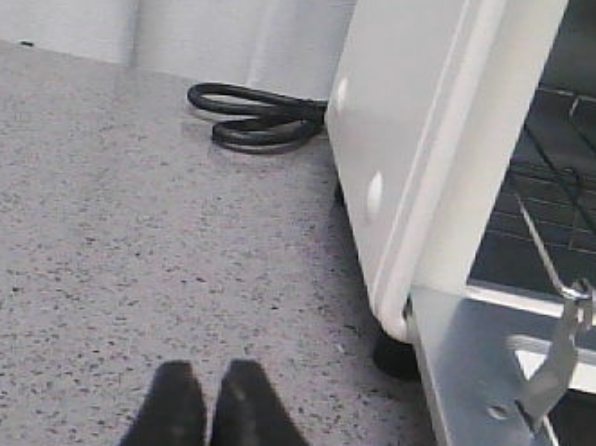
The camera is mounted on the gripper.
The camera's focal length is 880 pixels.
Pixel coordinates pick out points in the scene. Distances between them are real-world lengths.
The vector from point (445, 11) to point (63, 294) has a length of 164 mm.
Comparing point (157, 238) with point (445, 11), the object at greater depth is point (157, 238).
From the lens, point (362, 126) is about 365 mm away.
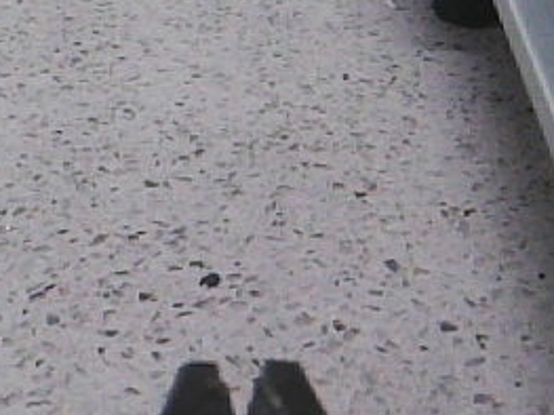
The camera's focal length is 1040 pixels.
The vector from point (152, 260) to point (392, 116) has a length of 76 mm.
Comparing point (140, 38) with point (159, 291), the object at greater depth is point (140, 38).
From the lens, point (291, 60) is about 266 mm away.
